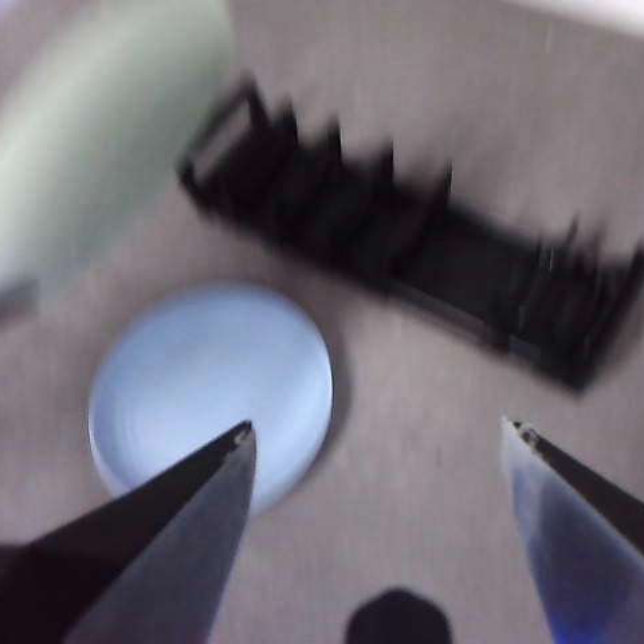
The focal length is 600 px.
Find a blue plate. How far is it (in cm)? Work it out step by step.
Location: (212, 391)
Edges: (93, 376), (330, 412)
Size in pixels = sqrt((330 - 93)^2 + (412 - 376)^2) = 240 px
Real size: about 20.5 cm
Distance = focal length * real size / size in pixels = 600 * 20.5 / 240 = 51.2 cm
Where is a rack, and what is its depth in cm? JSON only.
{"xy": [419, 260], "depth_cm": 54.6}
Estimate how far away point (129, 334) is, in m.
0.54
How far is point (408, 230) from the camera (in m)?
0.53
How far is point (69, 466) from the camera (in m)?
0.50
